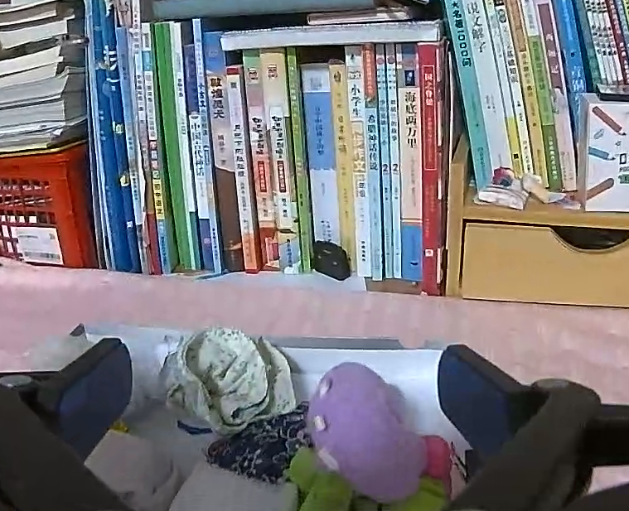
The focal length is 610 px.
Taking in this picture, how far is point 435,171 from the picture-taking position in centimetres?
53.7

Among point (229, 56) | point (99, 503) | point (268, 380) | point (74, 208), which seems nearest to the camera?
point (99, 503)

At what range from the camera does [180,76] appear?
0.58 meters

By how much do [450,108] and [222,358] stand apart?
1.006 ft

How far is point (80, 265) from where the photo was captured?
642 mm

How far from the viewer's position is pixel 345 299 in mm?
575

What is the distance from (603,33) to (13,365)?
60.5 cm

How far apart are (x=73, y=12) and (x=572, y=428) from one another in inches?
24.49

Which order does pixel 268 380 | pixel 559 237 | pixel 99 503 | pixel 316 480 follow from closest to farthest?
pixel 99 503 → pixel 316 480 → pixel 268 380 → pixel 559 237

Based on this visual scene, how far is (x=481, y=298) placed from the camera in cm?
55.5

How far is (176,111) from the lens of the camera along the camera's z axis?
0.59 metres

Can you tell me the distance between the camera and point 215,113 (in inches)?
23.19

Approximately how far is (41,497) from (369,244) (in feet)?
1.86

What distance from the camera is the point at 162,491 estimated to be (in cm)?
31.6

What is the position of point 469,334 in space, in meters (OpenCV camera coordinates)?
(0.130, 0.067, 0.506)

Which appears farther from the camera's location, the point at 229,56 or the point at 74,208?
the point at 74,208

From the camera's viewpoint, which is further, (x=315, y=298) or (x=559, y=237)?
(x=315, y=298)

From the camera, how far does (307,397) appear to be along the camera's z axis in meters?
0.44

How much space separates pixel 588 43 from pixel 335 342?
0.36 meters

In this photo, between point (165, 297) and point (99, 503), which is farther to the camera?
point (165, 297)

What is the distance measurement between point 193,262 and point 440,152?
0.29 metres

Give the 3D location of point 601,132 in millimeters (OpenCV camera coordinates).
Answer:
(247, -100, 483)

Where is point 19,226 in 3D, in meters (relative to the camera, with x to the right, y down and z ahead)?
(-0.332, -0.028, 0.642)
